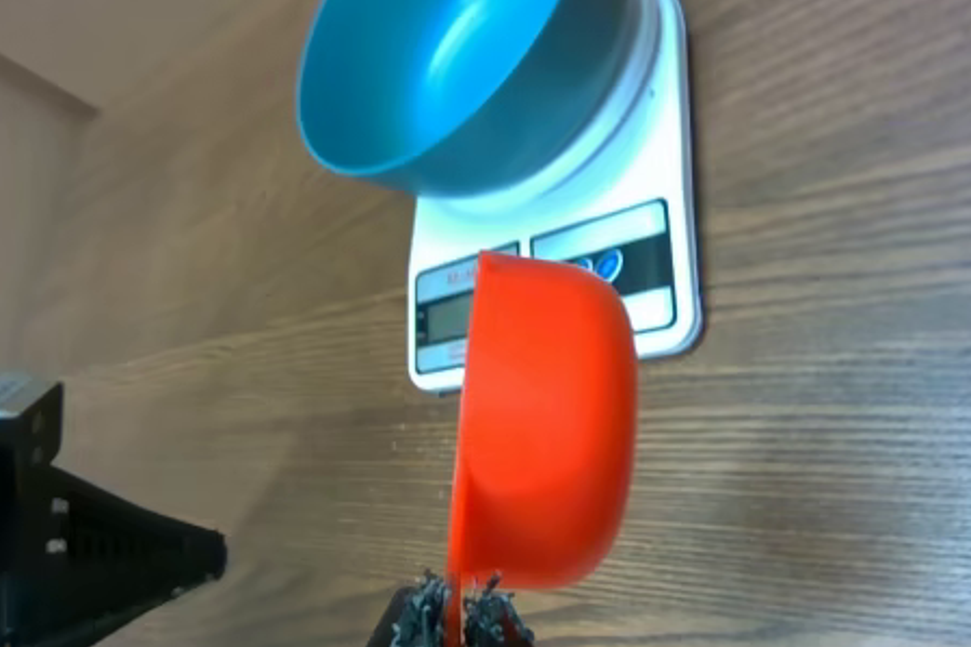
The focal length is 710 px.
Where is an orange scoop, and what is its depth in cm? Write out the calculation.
Location: (548, 407)
Opposite edges: (454, 476), (626, 492)
Apparent size = √((626 - 454)² + (492 - 476)²) = 173 px
True size ≈ 2.8 cm
Distance = focal length × true size / apparent size = 710 × 2.8 / 173 = 11.5 cm
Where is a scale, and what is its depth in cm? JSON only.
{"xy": [595, 213], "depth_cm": 30.7}
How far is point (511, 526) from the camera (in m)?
0.10
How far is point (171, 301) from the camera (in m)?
0.61
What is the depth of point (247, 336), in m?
0.51
